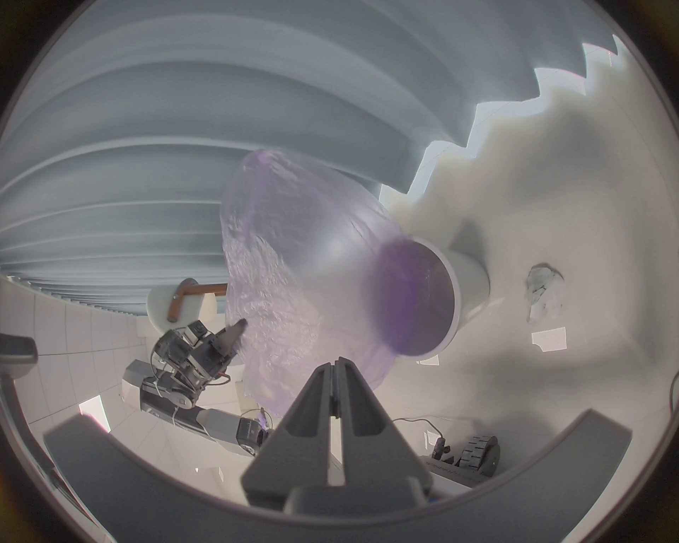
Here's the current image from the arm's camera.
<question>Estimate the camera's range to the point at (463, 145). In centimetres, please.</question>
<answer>Approx. 34 cm.</answer>
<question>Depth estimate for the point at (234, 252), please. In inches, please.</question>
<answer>Approx. 8 in.</answer>
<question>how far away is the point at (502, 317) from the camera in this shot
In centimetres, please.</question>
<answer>Approx. 30 cm.</answer>
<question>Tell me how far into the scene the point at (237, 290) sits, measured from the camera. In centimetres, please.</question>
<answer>Approx. 22 cm.</answer>
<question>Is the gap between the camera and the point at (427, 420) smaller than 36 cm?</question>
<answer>Nope.</answer>
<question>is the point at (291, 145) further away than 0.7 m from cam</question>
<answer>Nope.</answer>
